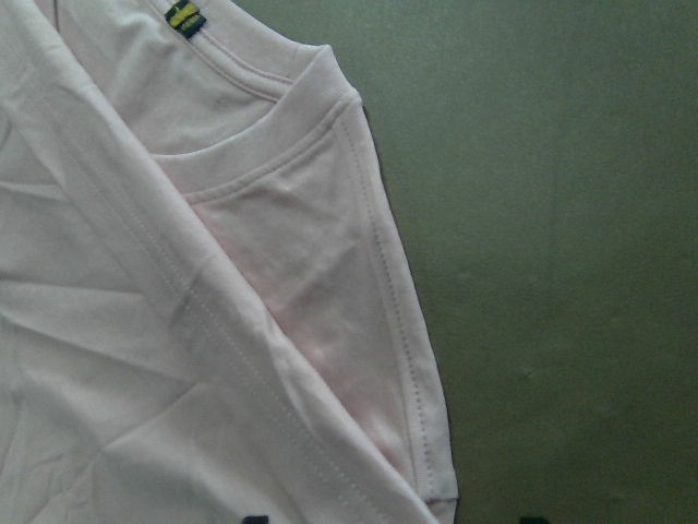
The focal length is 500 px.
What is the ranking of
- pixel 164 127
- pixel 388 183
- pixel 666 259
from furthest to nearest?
pixel 164 127 > pixel 388 183 > pixel 666 259

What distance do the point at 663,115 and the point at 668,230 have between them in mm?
34

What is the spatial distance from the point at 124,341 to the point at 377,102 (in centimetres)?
13.0

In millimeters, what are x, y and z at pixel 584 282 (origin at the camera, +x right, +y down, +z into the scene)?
(69, 6, 149)

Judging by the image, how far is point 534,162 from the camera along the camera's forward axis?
15.7cm

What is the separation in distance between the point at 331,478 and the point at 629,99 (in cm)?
14.8

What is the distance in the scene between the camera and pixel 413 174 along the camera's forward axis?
169 millimetres

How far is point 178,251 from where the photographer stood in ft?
0.62

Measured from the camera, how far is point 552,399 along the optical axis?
0.15m

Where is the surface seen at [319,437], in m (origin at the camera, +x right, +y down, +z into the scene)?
(-0.010, 0.058, 0.164)

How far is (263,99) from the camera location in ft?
0.62

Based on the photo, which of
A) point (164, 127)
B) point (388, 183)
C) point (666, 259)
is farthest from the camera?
point (164, 127)

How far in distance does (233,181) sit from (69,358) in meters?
0.10

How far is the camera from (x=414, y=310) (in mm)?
163

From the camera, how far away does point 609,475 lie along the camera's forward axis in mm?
142

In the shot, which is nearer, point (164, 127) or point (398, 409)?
point (398, 409)

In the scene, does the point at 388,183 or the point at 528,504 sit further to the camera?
the point at 388,183

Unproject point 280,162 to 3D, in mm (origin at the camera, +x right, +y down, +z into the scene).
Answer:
(-25, -36, 183)

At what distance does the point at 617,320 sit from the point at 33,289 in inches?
8.59

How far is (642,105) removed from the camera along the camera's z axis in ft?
0.49

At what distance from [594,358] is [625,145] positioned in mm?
64

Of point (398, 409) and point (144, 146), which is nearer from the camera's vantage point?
point (398, 409)

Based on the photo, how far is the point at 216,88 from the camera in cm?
19.5
